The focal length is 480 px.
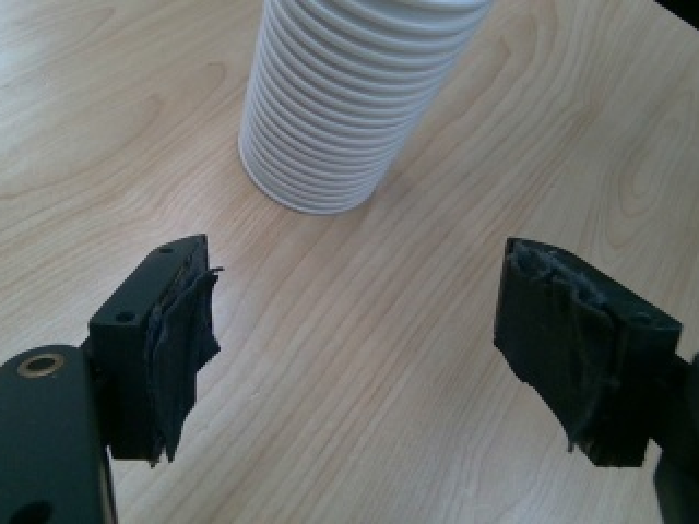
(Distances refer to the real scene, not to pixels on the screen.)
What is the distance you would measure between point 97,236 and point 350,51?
120 mm

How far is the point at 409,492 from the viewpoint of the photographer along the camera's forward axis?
175mm

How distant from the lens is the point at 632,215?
292 millimetres

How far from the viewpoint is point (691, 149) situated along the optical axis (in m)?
0.346

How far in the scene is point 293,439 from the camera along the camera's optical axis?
170 millimetres

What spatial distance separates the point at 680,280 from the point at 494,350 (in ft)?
0.448

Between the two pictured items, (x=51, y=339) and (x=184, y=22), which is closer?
(x=51, y=339)

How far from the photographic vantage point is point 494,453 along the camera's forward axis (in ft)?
0.635

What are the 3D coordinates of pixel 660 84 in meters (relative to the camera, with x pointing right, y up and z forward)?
(0.234, 0.135, 0.378)

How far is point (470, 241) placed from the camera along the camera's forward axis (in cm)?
24.2

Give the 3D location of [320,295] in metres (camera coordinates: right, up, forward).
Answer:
(-0.013, -0.014, 0.201)

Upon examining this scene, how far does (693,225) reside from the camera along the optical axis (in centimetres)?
30.6

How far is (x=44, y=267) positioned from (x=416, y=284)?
153 millimetres

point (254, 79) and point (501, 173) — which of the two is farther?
point (501, 173)

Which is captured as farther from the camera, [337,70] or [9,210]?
[9,210]

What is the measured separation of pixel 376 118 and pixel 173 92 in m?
0.116

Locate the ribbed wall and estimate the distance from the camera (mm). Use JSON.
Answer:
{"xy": [337, 99], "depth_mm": 162}

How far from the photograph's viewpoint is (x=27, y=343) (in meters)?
0.155
